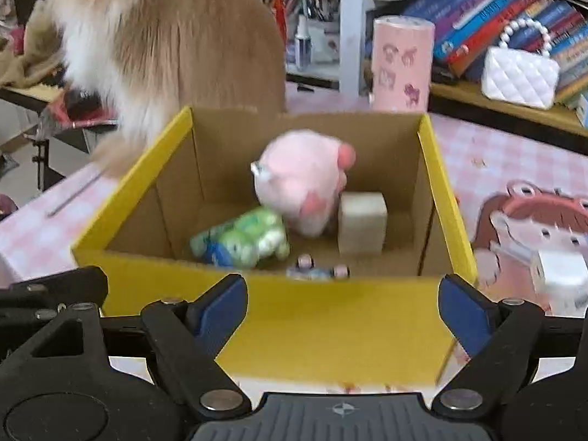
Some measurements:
Going by the image alone, is the small white cube at (563, 277) on the right or the left of the green plush toy at (245, 236)?
right

The pink plush pig at (300, 181) doesn't move. Which way, right or left, does the small white cube at (563, 277) need to travel in the image to reach it?
left

Imagine sliding the pale cube at (362, 223) to where the small white cube at (563, 277) is: how far left/right, up/down and forward/back does it go, by the camera's axes? Use millimetres.
right 183 mm, down 51 mm and back 34 mm

Would getting the yellow cardboard box at (300, 323) to the pale cube at (362, 223) involve moving it closer to the camera or farther from the camera?
farther

Which direction, right or left, gets the small white cube at (563, 277) over to the yellow cardboard box at (300, 323)?
left

With respect to the camera, is the yellow cardboard box at (300, 323) moved farther or closer when it's brought to the green plush toy at (245, 236)?
farther

Is the pale cube at (362, 223) more than 30 mm wide from edge to edge?
yes

In image coordinates, must the pink plush pig at (300, 181) move up or down to reach the yellow cardboard box at (300, 323)?
down

